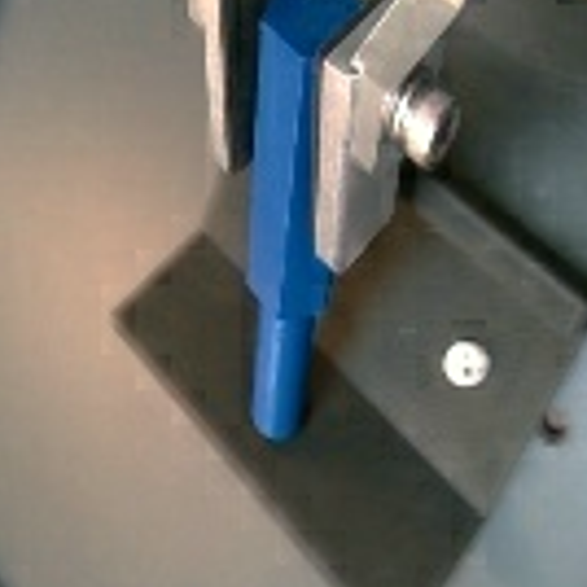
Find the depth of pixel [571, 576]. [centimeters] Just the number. 19.4
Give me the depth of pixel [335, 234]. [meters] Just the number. 0.132
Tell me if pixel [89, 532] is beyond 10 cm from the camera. Yes.
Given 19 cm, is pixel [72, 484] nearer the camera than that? No.
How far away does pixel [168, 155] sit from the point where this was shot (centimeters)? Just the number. 26.0
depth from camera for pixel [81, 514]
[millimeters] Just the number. 289
